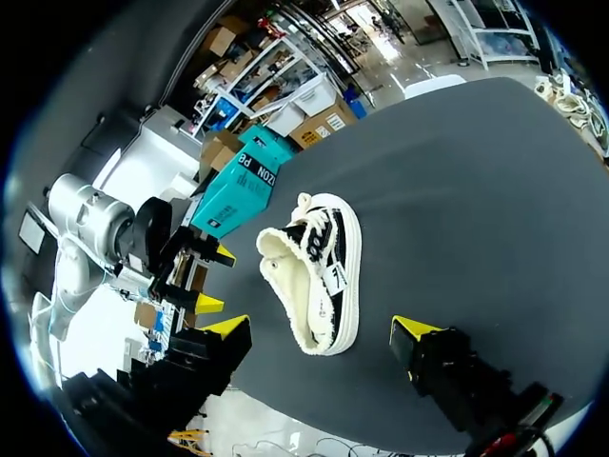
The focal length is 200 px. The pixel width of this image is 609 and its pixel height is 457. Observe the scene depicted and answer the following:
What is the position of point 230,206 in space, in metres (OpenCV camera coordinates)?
(-0.271, -0.114, 0.575)

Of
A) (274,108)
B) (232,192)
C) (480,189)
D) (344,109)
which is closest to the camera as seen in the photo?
(480,189)

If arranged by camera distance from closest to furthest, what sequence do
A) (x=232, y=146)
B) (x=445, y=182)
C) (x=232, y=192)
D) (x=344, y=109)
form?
(x=445, y=182)
(x=232, y=192)
(x=344, y=109)
(x=232, y=146)

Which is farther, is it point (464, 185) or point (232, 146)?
point (232, 146)

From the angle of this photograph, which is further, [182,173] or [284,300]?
[182,173]

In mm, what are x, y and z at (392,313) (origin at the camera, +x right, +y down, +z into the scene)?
(92, 88, 224)

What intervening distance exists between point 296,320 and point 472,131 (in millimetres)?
431

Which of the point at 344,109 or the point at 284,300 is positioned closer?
the point at 284,300

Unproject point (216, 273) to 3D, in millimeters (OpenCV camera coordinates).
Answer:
(-360, 110, 641)

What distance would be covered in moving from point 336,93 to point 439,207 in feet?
5.597

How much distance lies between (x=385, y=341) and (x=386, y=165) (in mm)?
300

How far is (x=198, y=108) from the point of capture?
2.276 metres

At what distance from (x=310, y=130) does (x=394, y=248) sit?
1.548m

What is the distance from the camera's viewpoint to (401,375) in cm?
17.8

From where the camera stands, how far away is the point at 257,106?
220.6 centimetres

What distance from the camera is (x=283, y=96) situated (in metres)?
2.148

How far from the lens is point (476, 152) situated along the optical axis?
22.2 centimetres

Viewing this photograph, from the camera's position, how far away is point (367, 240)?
29.8 cm

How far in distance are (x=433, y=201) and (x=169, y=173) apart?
378.9 centimetres

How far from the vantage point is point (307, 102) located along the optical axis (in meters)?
1.241

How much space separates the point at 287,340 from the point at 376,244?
21.5cm

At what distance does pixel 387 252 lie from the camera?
268 millimetres

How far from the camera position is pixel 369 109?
1.949 m
